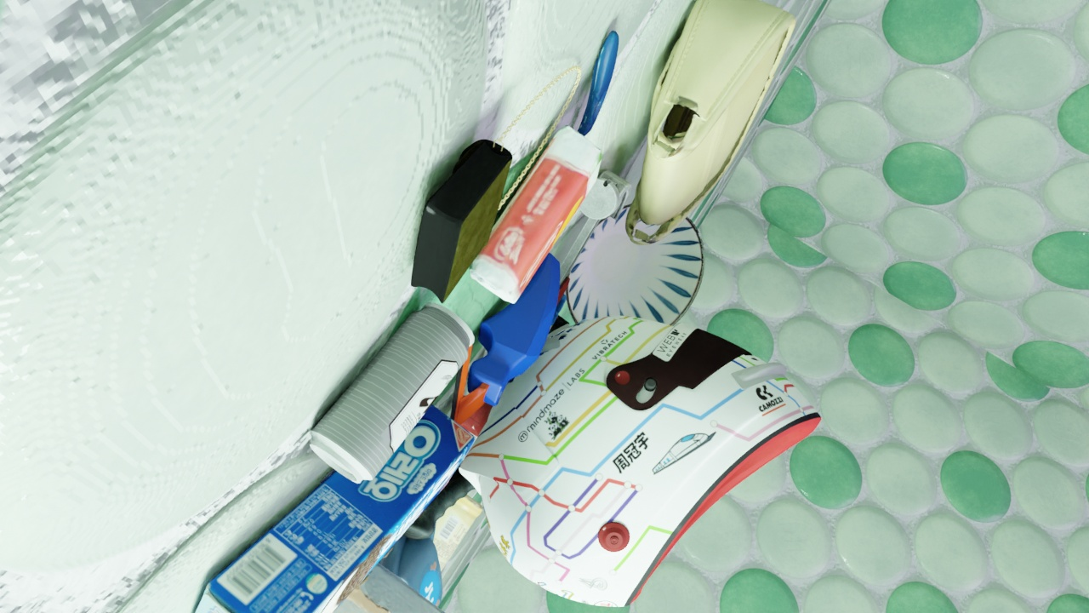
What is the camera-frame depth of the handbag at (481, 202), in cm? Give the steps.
Opposite edges: (575, 65), (433, 295)
True span across the line of sight ≈ 15.4 cm
Span in pixels = √((575 - 433)² + (295 - 65)²) = 270 px
Focal length ≈ 780 px
Depth = focal length · true span / span in pixels = 780 · 15.4 / 270 = 44.5 cm
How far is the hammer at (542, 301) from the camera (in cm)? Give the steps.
Opposite edges: (627, 196), (451, 417)
True span across the line of sight ≈ 28.7 cm
Span in pixels = √((627 - 451)² + (417 - 196)²) = 283 px
Depth = focal length · true span / span in pixels = 780 · 28.7 / 283 = 79.1 cm
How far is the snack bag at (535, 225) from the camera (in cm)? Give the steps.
Opposite edges: (587, 138), (487, 290)
True span across the line of sight ≈ 12.3 cm
Span in pixels = √((587 - 487)² + (290 - 138)²) = 182 px
Depth = focal length · true span / span in pixels = 780 · 12.3 / 182 = 52.7 cm
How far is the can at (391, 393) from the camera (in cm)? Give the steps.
Opposite edges: (458, 316), (331, 467)
True span across the line of sight ≈ 11.4 cm
Span in pixels = √((458 - 331)² + (467 - 316)²) = 197 px
Depth = focal length · true span / span in pixels = 780 · 11.4 / 197 = 45.1 cm
